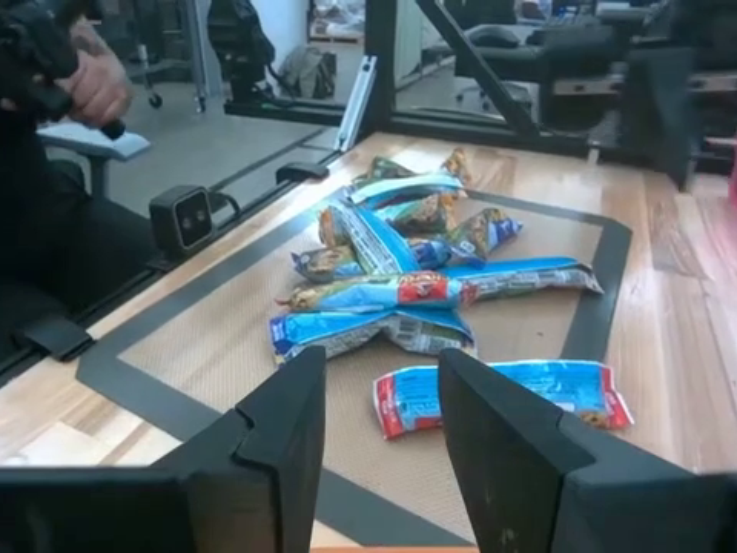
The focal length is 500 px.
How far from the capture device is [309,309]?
32.5 centimetres

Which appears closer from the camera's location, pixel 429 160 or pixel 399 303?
pixel 399 303

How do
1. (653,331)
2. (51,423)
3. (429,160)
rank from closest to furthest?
1. (51,423)
2. (653,331)
3. (429,160)

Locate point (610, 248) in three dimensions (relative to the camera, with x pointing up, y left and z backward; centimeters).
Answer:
(2.5, -21.3, -45.2)

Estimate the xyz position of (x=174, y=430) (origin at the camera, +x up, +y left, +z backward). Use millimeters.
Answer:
(-83, 105, -261)

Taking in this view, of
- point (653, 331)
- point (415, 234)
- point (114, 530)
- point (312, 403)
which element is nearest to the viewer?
point (114, 530)

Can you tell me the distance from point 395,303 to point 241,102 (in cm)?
66.9

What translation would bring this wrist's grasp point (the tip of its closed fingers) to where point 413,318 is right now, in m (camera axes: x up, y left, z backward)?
(-0.007, -0.024, -0.199)

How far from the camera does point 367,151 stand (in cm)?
68.3

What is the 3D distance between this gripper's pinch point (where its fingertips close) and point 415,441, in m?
0.168

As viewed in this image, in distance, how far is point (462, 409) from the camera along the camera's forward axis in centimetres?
8.9

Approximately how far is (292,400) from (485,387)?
32 mm

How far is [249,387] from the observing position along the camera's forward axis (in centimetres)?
29.0

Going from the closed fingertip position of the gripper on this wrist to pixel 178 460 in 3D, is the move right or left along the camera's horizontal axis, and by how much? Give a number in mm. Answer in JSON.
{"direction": "left", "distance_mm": 26}

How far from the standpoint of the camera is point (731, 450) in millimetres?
265

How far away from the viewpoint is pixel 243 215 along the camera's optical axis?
49.5 cm

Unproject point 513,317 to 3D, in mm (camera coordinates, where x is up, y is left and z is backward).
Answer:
(-29, -102, -358)

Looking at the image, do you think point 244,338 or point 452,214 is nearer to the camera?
point 244,338

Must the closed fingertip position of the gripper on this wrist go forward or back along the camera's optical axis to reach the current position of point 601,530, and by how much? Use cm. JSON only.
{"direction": "back", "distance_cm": 5.8}

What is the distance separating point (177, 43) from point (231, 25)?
11.157 ft

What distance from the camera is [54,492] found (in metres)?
0.033

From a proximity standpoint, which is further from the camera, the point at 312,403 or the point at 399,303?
the point at 399,303

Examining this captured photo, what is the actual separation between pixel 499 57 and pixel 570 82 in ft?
2.863

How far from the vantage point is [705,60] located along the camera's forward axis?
275mm

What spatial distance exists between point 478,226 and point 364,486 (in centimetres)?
24.0

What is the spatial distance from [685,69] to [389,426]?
24.3cm

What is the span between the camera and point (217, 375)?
0.298 m
